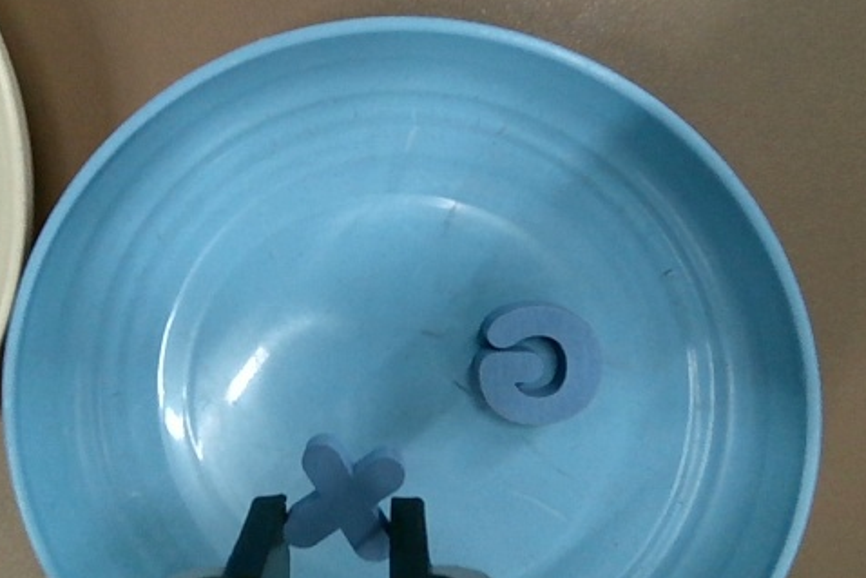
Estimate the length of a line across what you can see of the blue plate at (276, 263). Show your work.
Actual span ≈ 18.8 cm
Edges: (22, 291), (815, 370)
Apparent span = √((815 − 22)² + (370 − 291)²) = 797 px
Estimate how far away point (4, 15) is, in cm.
18.8
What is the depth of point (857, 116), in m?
0.176
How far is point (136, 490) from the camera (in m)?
0.198
